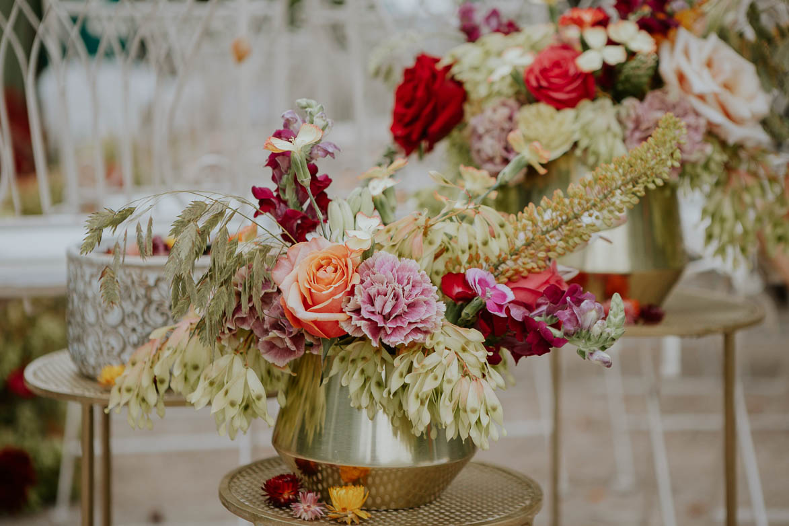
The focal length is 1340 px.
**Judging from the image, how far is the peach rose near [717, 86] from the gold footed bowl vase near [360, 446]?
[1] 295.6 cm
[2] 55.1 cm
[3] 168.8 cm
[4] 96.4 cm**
2

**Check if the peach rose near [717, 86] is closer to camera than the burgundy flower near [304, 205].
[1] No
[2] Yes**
1

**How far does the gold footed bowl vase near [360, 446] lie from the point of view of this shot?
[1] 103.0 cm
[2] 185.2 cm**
1

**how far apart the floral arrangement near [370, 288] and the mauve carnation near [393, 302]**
1.9 cm

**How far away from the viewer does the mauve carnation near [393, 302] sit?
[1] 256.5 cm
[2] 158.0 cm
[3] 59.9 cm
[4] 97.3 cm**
4

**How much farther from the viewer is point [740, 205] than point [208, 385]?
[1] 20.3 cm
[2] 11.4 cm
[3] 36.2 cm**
3

